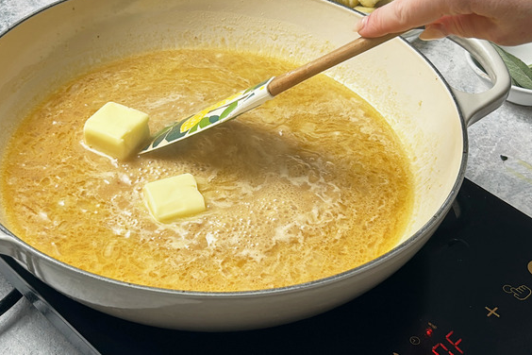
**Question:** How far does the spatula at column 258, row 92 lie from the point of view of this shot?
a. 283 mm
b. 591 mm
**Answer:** b

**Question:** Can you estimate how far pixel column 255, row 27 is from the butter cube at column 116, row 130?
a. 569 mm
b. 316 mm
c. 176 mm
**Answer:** c

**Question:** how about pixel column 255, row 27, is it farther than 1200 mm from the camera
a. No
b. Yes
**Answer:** a

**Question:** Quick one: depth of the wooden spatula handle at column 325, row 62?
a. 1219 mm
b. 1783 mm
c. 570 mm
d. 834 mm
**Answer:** c

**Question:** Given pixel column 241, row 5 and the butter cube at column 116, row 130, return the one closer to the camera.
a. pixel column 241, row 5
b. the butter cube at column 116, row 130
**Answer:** b

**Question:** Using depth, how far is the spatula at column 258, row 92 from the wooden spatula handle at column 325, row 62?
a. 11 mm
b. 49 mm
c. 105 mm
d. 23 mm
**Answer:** b

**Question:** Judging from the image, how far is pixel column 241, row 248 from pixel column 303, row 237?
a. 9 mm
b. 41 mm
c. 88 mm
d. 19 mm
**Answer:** b

